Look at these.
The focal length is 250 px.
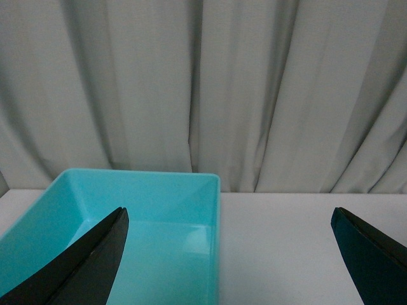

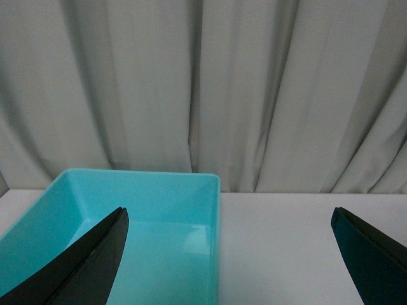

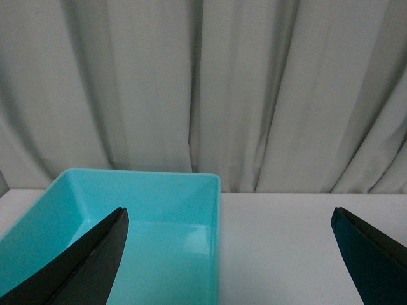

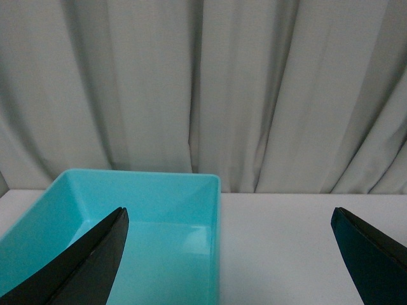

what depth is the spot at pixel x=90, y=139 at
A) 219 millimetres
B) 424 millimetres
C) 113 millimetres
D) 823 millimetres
B
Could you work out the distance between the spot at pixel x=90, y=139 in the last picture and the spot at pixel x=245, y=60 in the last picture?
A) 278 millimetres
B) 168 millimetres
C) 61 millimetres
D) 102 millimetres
A
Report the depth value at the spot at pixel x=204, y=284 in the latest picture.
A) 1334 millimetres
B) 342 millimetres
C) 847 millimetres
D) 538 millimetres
B
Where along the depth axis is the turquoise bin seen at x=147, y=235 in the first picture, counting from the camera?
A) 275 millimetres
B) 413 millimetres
B
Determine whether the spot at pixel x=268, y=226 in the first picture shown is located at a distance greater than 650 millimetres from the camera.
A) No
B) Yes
A
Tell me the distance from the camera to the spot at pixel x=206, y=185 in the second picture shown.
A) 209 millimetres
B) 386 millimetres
B
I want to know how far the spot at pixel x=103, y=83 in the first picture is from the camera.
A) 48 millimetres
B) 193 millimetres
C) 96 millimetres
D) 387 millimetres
D
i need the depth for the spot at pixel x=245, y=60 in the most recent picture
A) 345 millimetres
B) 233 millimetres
A
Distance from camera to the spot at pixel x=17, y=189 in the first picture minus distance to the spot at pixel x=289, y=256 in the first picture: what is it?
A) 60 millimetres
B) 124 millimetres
B
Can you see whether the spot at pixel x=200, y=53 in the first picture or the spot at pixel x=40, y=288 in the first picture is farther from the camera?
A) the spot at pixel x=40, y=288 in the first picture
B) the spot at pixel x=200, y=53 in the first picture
B
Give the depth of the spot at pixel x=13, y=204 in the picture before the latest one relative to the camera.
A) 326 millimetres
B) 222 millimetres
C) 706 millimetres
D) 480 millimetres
D
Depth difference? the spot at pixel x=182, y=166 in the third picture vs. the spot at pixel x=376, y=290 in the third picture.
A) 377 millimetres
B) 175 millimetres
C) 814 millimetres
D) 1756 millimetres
A
